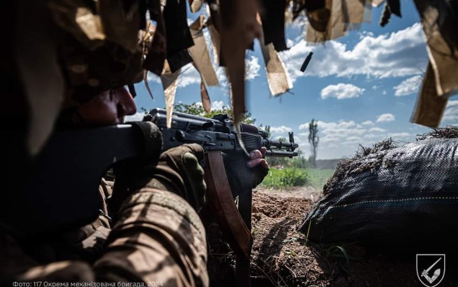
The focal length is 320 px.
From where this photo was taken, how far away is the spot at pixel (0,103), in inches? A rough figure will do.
Roughly 20 inches from the viewpoint.
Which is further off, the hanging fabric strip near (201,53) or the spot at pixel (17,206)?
That's the hanging fabric strip near (201,53).
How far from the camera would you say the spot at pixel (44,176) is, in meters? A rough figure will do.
The camera is 0.55 meters from the spot at pixel (44,176).
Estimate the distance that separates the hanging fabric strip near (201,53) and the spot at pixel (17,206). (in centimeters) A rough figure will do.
Looks like 45 centimeters.
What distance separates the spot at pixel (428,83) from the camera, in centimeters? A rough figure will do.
It's about 52 centimeters away.
